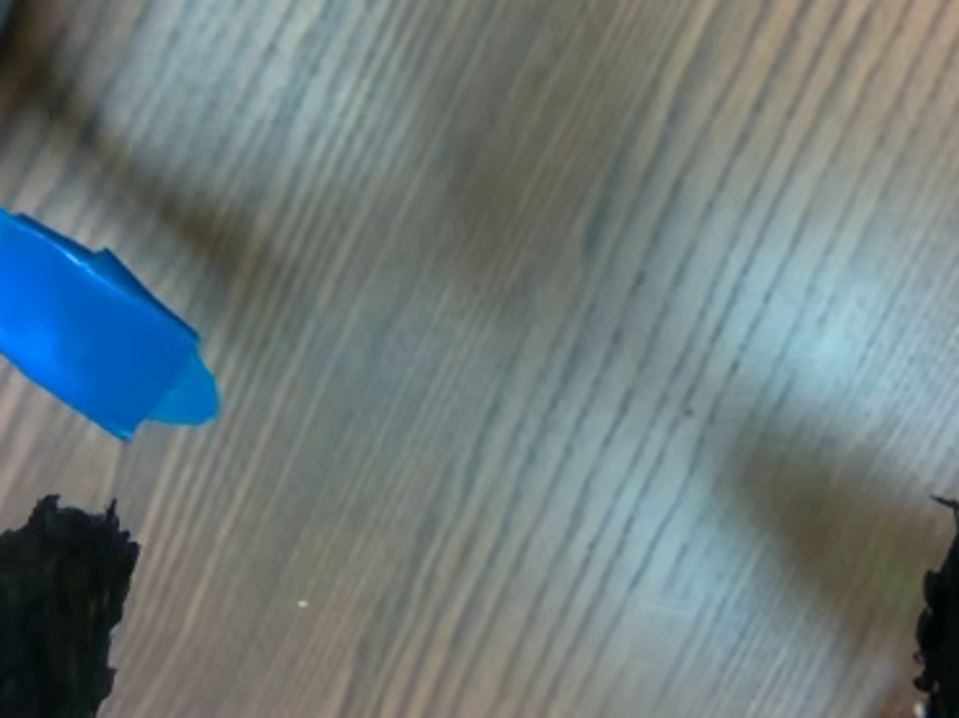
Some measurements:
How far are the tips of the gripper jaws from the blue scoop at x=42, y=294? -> The blue scoop at x=42, y=294 is 10.7 centimeters away.
